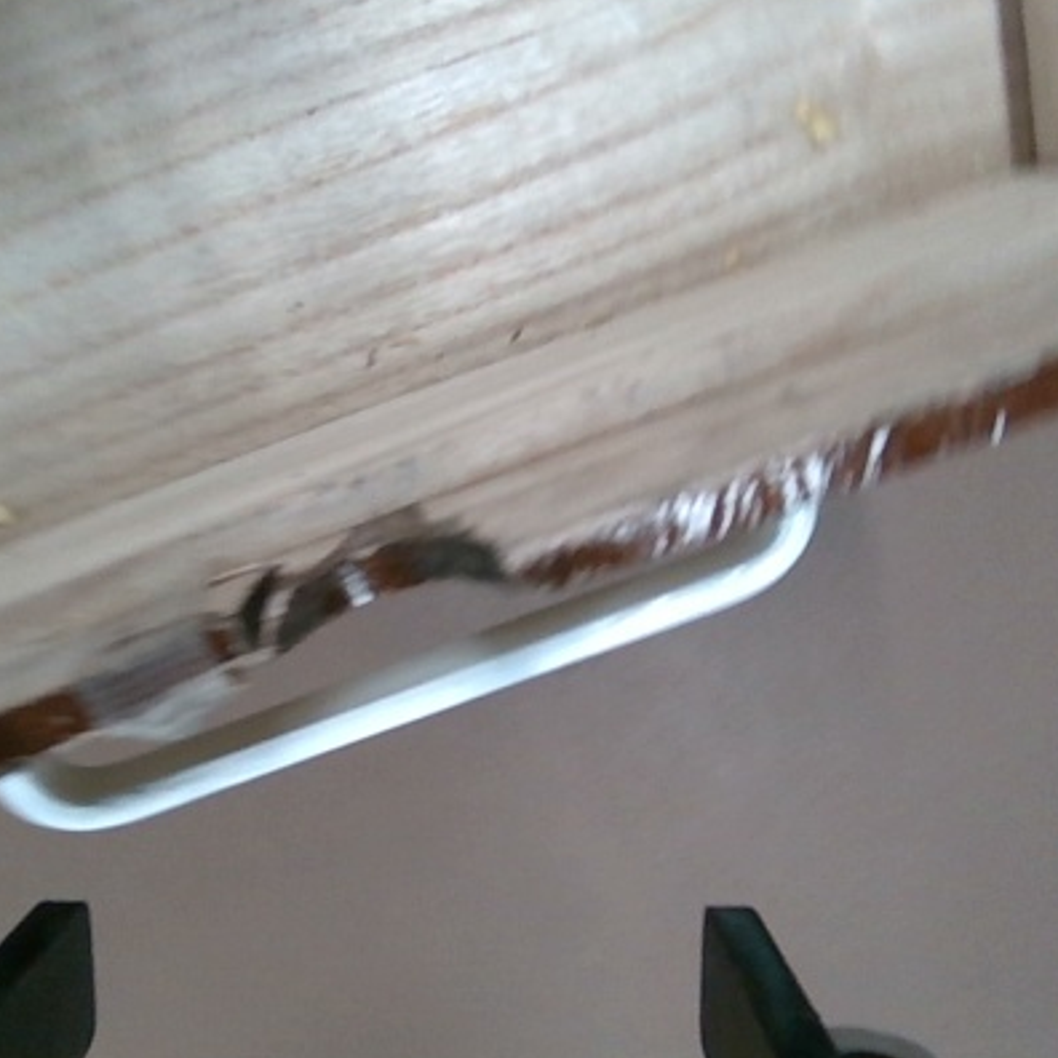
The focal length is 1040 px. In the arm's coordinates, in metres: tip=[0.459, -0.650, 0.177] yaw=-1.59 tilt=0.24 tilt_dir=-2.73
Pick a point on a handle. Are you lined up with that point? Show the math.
Handle: pixel (426, 695)
Going straight down, the gripper lands at: (371, 588)
Error right in the image ≈ 0.010 m
Error up in the image ≈ 0.013 m (measured in the arm's xy plane; from this camera angle, the point appears below the landing spot)
Image right, in the arm's axes = (cos(yaw), sin(yaw)) = (cos(-1.59), sin(-1.59)) = (-0.019, -1.000)
Image up, in the arm's axes = (-sin(yaw), cos(yaw)) = (1.000, -0.019)
Move = error right * image right + error up * image up = 0.010 * (-0.019, -1.000) + 0.013 * (1.000, -0.019) = (0.013, -0.010) m
New position = tip + move = (0.459, -0.650) + (0.013, -0.010) = (0.472, -0.660) m
Distance to move = sqrt(0.013^2 + (-0.010)^2) = 0.016 m
Lined up (within 0.02 m)? 0.016 < 0.02, so yes
